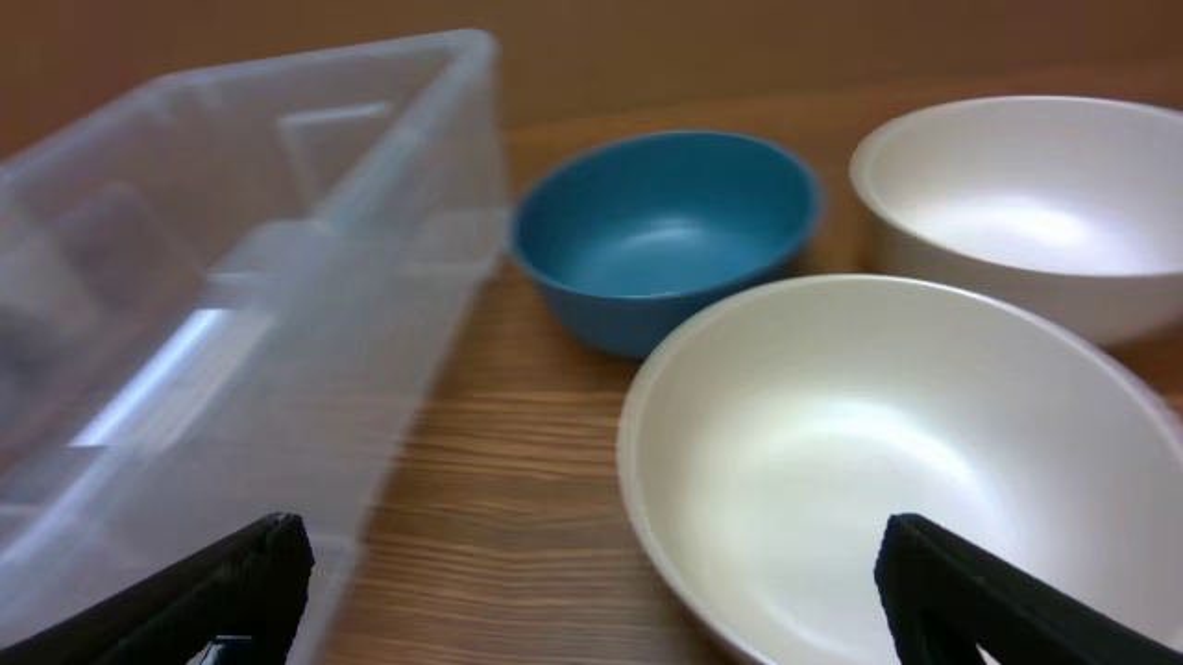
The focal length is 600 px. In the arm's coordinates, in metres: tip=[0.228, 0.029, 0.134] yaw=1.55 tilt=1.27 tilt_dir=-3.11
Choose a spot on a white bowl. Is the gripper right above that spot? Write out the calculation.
White bowl: pixel (856, 398)
Going straight down, the gripper lands: below the picture
Offset right in the picture: about 0.100 m
Offset up in the picture: about 0.133 m
Picture right, in the arm's axes = (cos(yaw), sin(yaw)) = (cos(1.55), sin(1.55)) = (0.021, 1.000)
Picture up, in the arm's axes = (-sin(yaw), cos(yaw)) = (-1.000, 0.021)
Move = offset right * picture right + offset up * picture up = 0.100 * (0.021, 1.000) + 0.133 * (-1.000, 0.021) = (-0.131, 0.103) m
Goal = tip + move = (0.228, 0.029) + (-0.131, 0.103) = (0.097, 0.132) m
Length of the move = sqrt((-0.131)^2 + 0.103^2) = 0.167 m
Lined up (within 0.02 m)? 0.167 >= 0.02, so no
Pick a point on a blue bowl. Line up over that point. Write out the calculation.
Blue bowl: pixel (668, 222)
Going straight down, the gripper lands: below the picture
Offset right in the picture: about 0.031 m
Offset up in the picture: about 0.302 m
Picture right, in the arm's axes = (cos(yaw), sin(yaw)) = (cos(1.55), sin(1.55)) = (0.021, 1.000)
Picture up, in the arm's axes = (-sin(yaw), cos(yaw)) = (-1.000, 0.021)
Move = offset right * picture right + offset up * picture up = 0.031 * (0.021, 1.000) + 0.302 * (-1.000, 0.021) = (-0.301, 0.037) m
Goal = tip + move = (0.228, 0.029) + (-0.301, 0.037) = (-0.073, 0.066) m
Length of the move = sqrt((-0.301)^2 + 0.037^2) = 0.303 m
Lined up before the move (within 0.02 m)? 0.303 >= 0.02, so no
